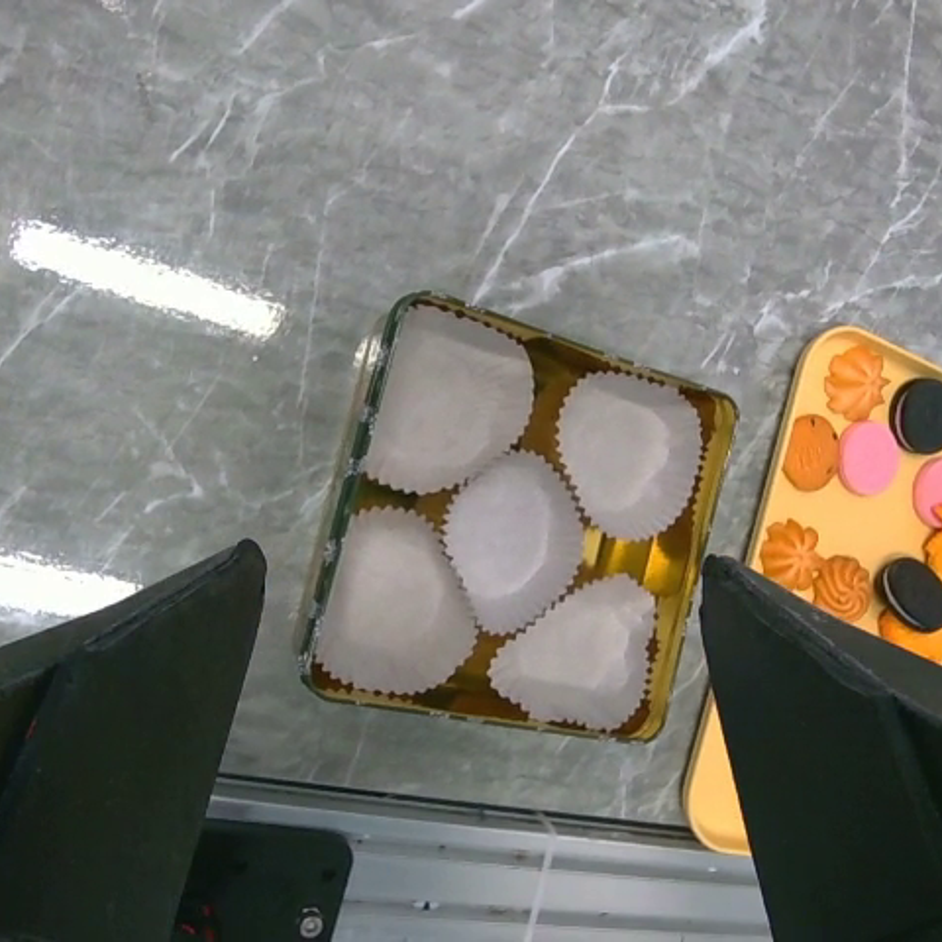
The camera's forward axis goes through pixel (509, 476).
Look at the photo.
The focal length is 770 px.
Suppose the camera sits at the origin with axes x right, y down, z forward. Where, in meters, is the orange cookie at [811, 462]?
(0.173, -0.008, 0.438)
